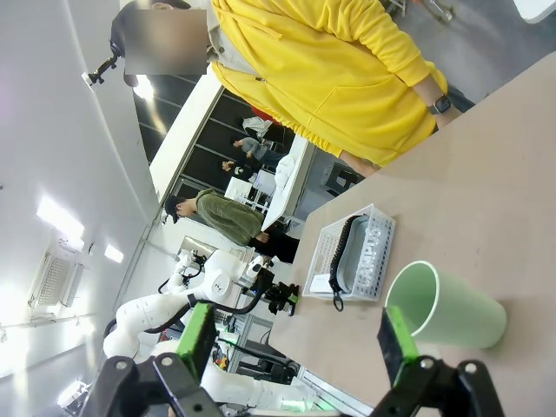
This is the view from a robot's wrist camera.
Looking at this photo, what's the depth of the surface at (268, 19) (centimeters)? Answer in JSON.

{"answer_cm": 63.0}

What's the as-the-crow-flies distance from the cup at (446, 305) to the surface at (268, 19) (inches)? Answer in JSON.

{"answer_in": 26.6}

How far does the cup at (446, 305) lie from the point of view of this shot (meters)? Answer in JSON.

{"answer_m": 0.269}

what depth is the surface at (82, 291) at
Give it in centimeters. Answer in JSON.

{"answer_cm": 323.3}

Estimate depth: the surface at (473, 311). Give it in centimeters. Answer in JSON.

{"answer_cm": 28.5}

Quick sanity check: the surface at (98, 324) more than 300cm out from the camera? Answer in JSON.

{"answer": true}

